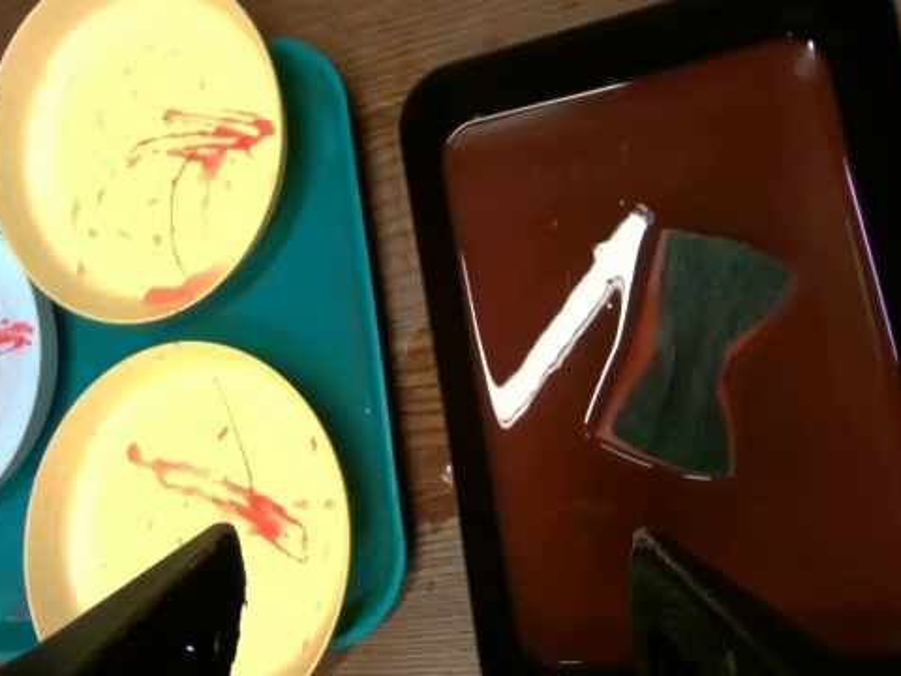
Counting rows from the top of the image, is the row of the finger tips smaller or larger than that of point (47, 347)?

Larger.

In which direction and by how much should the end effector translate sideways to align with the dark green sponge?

0.101 metres right.

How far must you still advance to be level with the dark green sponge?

0.138 metres.

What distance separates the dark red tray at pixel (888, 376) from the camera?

0.233 metres.

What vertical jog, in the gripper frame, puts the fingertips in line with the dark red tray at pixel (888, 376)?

0.040 metres down.

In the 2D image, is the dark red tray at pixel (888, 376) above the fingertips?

Yes.

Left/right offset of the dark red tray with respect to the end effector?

0.176 metres right.

